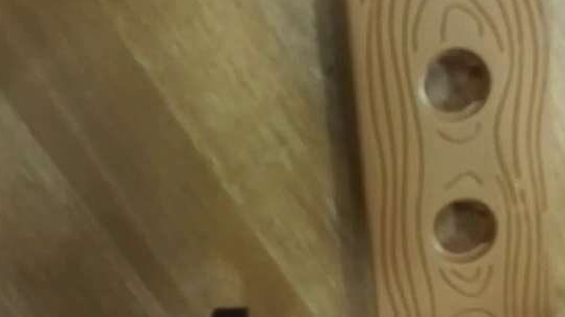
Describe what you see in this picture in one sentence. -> A tan piece with a wood-grain line pattern and two round holes is on the right, on a blurry brown wooden surface, with a small dark object at the bottom edge.
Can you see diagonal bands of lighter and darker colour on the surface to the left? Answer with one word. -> Yes
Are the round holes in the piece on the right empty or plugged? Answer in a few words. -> They look empty.
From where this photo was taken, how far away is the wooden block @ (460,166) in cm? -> ~14.8 cm
